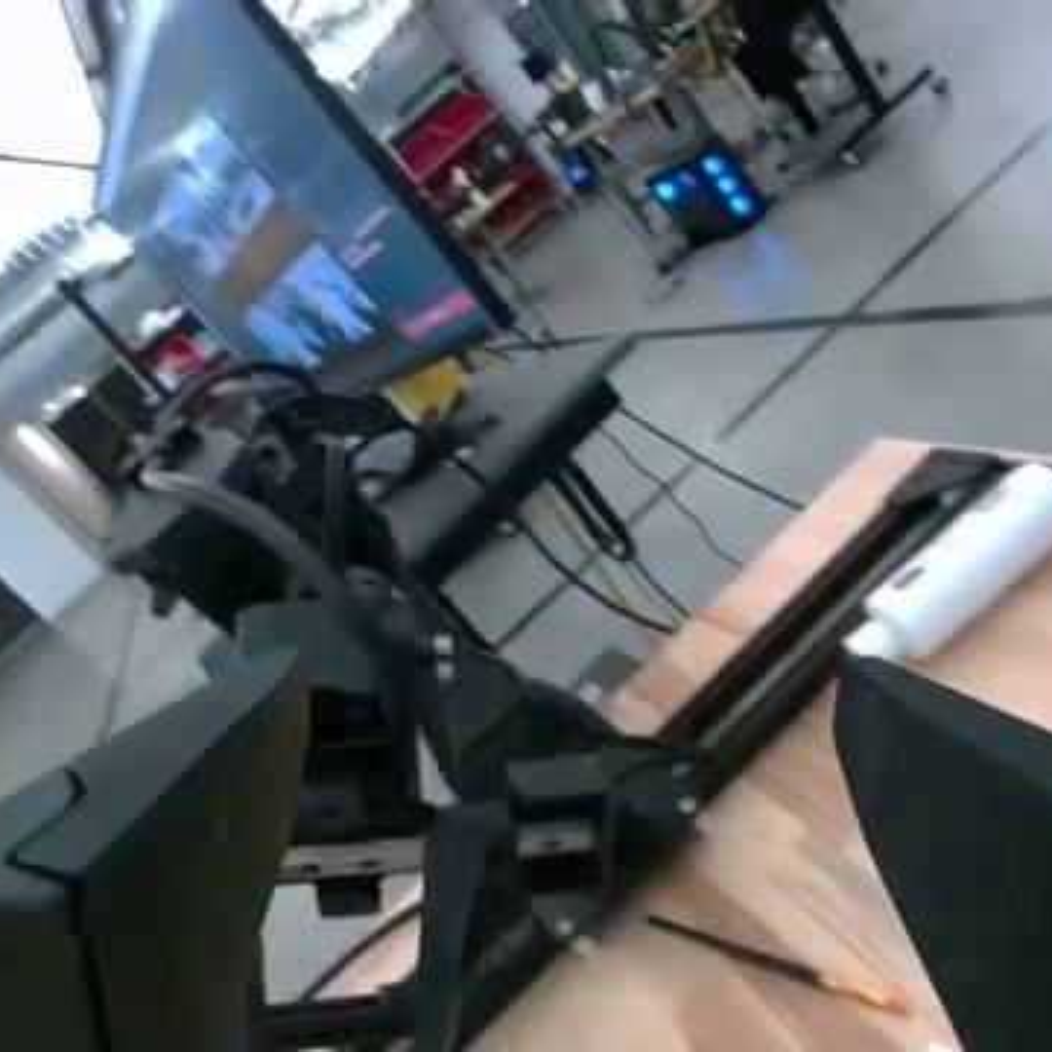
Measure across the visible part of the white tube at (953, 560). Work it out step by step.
Actual span ≈ 4.9 cm
Endpoints: (934, 538), (990, 601)
Apparent span = √((990 − 934)² + (601 − 538)²) = 84 px
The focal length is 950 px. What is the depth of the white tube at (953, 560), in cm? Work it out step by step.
Depth = focal length × actual span ÷ apparent span = 950 × 4.9 ÷ 84 = 55.4 cm
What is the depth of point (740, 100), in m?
4.751
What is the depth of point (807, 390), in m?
3.007
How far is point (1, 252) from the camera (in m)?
4.532
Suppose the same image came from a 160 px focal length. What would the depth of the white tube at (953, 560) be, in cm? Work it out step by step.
Depth = focal length × actual span ÷ apparent span = 160 × 4.9 ÷ 84 = 9.3 cm
